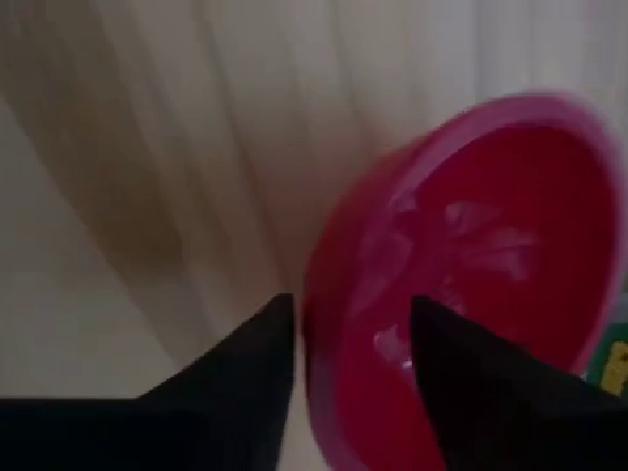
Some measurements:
Where in the image do you see the pink bowl, and how far from the camera (in inches)? Answer: (491,236), 5 in
So how far away from us is the spot at pixel (567,244) in this picture? Answer: Maybe 5 in.
